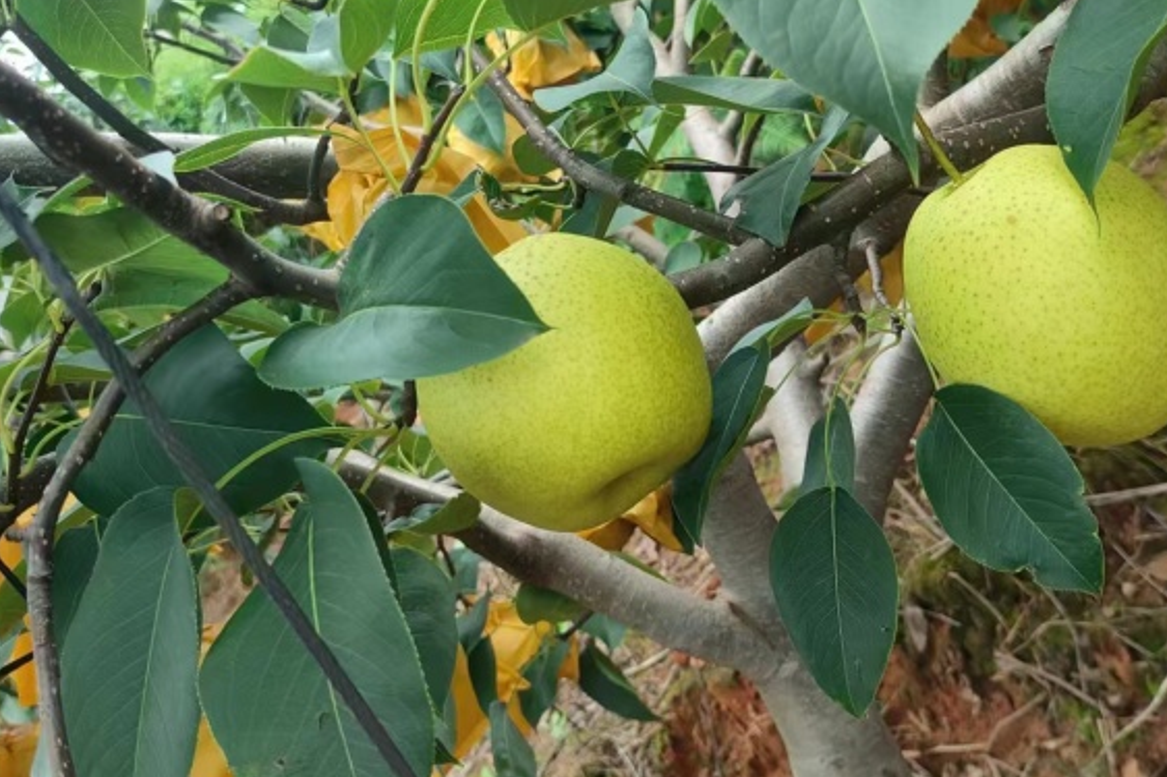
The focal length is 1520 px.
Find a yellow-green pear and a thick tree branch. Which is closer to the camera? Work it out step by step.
Yellow-green pear: at (1062, 295), depth ≈ 39.2 cm
Thick tree branch: at (581, 574), depth ≈ 60.8 cm
Comparison: 39.2 < 60.8
Closer: yellow-green pear
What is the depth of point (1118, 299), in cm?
39.0
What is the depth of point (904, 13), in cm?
29.5
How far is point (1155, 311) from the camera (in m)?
0.395
